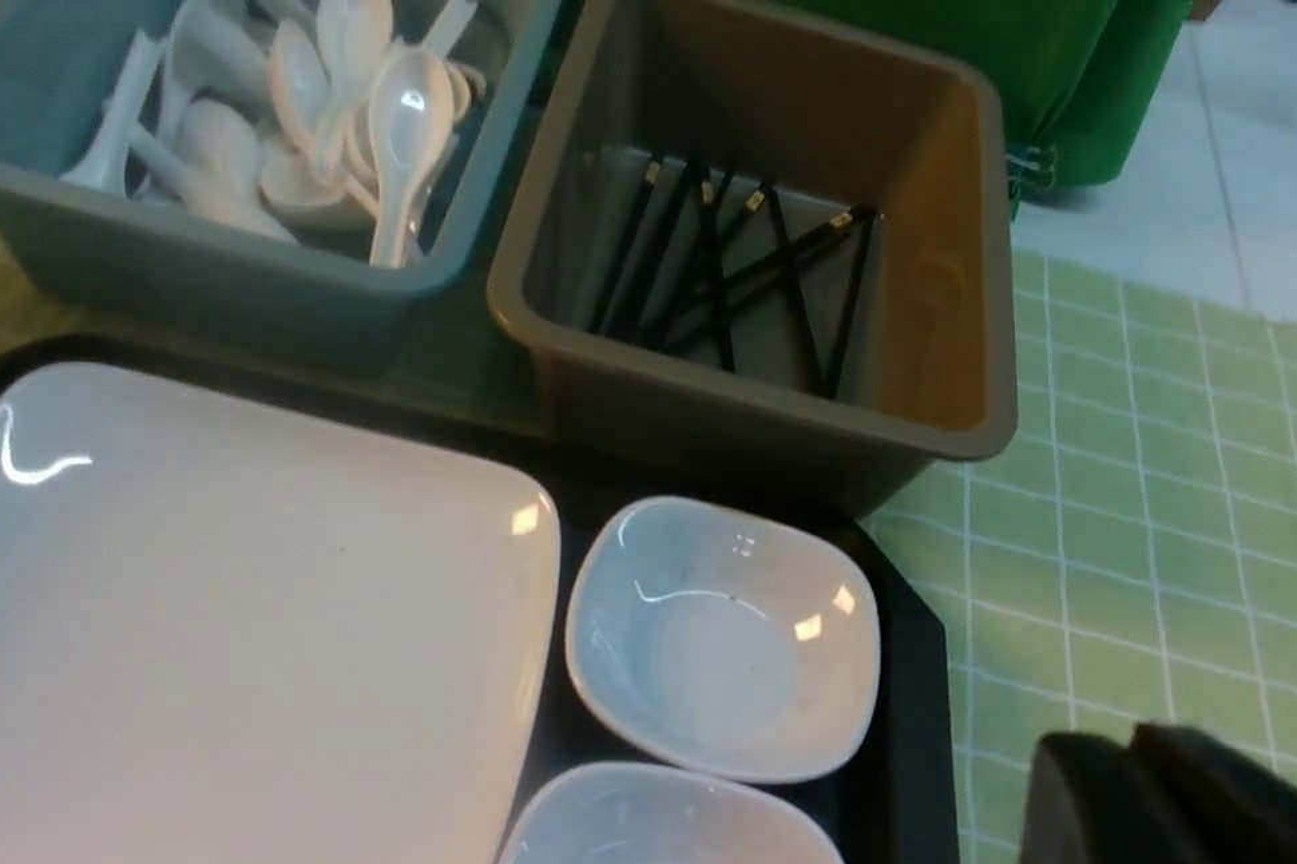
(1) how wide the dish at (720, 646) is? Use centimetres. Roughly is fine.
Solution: 13 cm
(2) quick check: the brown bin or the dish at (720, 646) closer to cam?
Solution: the dish
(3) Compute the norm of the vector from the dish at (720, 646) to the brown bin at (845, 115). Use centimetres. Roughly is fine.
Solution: 34 cm
